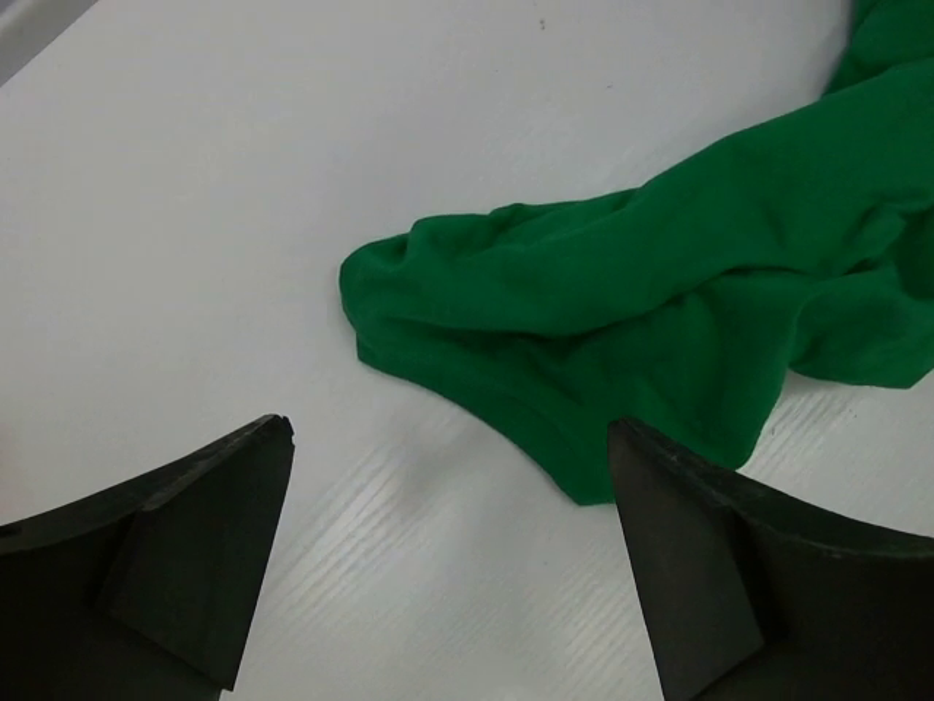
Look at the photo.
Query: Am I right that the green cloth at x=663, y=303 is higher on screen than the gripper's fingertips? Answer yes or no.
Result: Yes
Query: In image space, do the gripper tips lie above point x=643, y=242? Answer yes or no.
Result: No
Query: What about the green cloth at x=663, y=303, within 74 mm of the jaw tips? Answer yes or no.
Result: No
